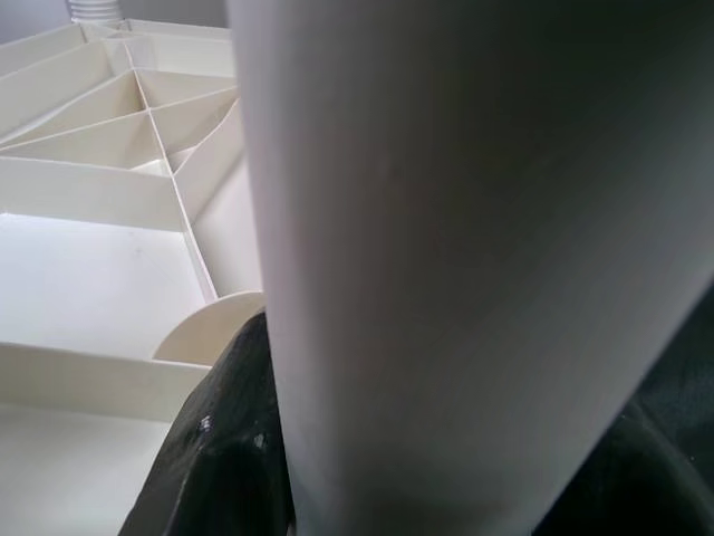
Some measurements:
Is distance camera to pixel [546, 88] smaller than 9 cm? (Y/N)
Y

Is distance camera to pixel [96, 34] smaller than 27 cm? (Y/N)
N

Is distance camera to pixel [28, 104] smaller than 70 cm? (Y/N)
Y

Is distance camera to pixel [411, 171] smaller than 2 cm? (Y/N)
N

